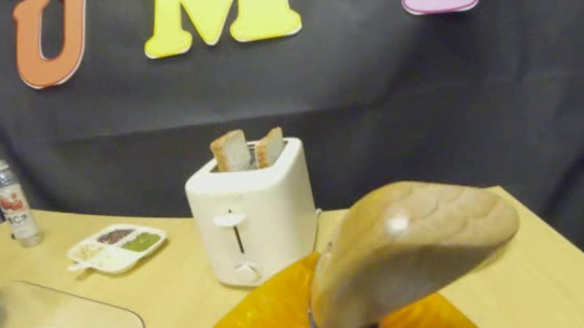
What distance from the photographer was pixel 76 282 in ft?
1.45

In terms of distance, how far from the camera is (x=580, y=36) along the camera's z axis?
1.745 ft

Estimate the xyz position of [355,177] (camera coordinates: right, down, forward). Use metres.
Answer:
(0.133, 0.035, 0.718)

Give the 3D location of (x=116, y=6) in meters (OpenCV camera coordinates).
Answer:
(-0.430, -0.395, 0.658)

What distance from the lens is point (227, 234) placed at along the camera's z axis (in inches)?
15.55

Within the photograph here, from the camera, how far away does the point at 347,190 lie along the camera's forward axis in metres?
0.73

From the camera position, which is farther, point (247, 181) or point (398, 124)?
point (398, 124)

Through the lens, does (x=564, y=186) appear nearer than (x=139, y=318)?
No

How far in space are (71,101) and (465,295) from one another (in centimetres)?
89.7

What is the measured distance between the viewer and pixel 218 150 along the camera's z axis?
440mm

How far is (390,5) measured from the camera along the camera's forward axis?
0.60m

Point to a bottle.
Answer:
(13, 201)

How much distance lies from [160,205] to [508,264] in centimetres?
70.8

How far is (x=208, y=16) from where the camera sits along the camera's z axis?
0.67 meters

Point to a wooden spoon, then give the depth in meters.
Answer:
(410, 252), 0.066 meters

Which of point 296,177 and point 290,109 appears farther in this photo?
point 290,109

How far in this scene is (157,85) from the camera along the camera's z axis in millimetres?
702

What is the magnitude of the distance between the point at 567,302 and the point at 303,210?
0.36 m

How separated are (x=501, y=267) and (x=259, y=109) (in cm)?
54.6
